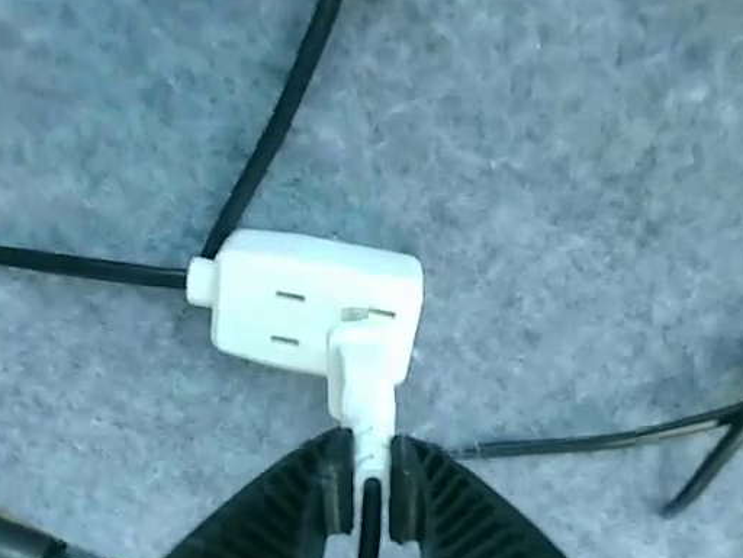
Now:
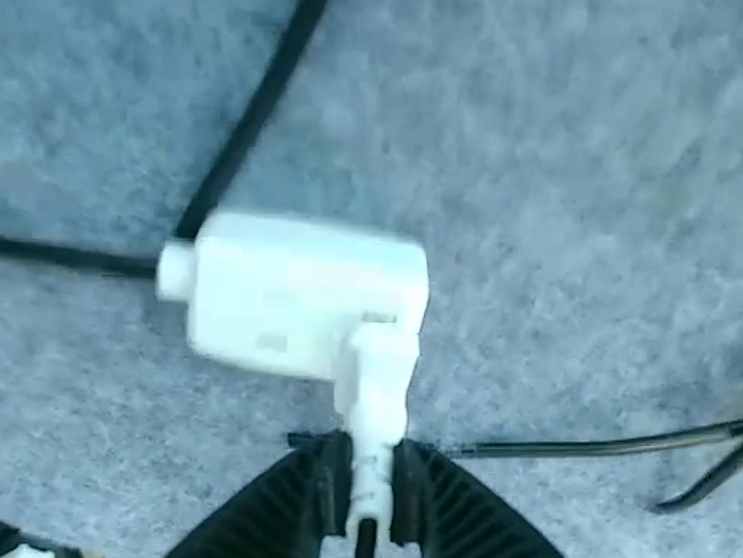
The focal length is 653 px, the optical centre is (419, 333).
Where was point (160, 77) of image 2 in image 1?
[184, 118]
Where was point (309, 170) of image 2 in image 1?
[312, 191]
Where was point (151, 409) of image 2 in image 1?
[182, 418]
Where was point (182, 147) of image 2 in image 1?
[203, 176]
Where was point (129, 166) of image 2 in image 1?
[160, 195]
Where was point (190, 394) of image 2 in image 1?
[216, 403]
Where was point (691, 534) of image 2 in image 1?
[701, 538]
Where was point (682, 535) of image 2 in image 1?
[693, 540]
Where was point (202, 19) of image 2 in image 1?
[218, 68]
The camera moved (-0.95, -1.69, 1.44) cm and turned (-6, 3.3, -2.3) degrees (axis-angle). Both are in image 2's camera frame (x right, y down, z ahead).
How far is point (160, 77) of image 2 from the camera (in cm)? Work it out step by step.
In image 1: (184, 118)
Lens distortion: small
With the camera's turn undone = (184, 118) rotated by (6, -3.3, 2.3) degrees = (140, 22)
Parallax in y = 22 - 77 = -55 px
Pixels from centre = 22 - 333 = -311 px
Depth = (focal length * move down - pixels from centre * move ahead) / parallax = (653 * (-1.69) - (-311) * 1.44) / (-55) = (-1103.57 - (-447.84)) / (-55) = -655.73 / (-55) = 11.9 cm
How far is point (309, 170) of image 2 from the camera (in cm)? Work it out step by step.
In image 1: (312, 191)
Lens distortion: small
With the camera's turn undone = (312, 191) rotated by (6, -3.3, 2.3) degrees = (277, 110)
Parallax in y = 110 - 170 = -60 px
Pixels from centre = 110 - 333 = -223 px
Depth = (focal length * move down - pixels from centre * move ahead) / parallax = (653 * (-1.69) - (-223) * 1.44) / (-60) = (-1103.57 - (-321.12)) / (-60) = -782.45 / (-60) = 13.0 cm
